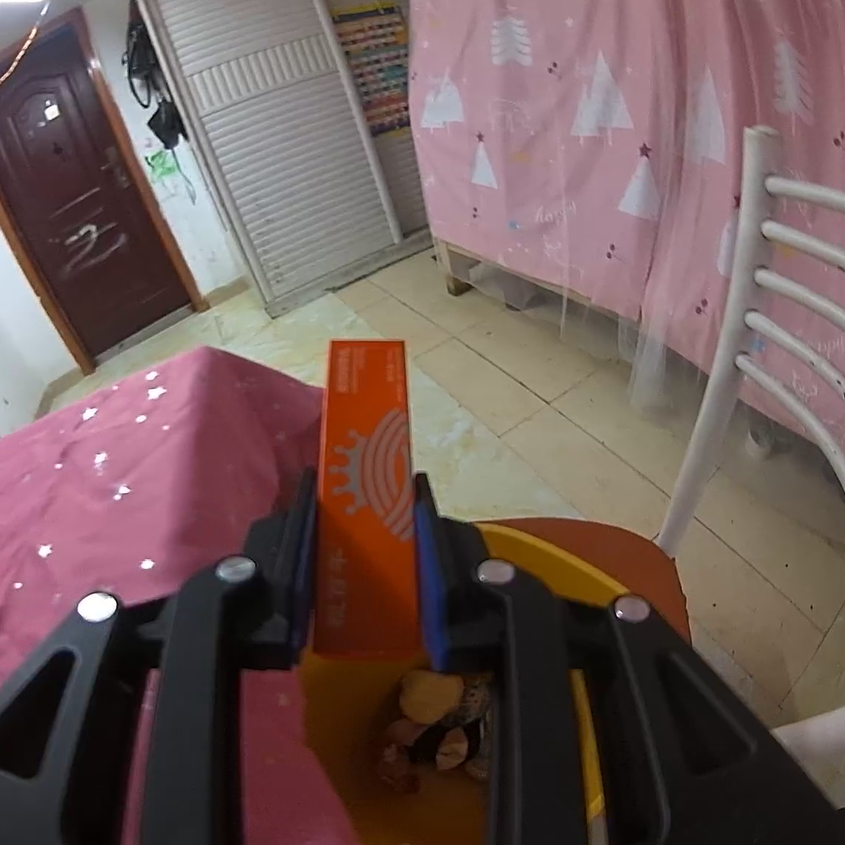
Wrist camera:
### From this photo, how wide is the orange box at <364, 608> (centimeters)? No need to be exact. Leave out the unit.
2

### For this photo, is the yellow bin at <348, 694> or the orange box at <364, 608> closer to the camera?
orange box

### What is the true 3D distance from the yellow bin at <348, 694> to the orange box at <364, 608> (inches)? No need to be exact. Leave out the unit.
12

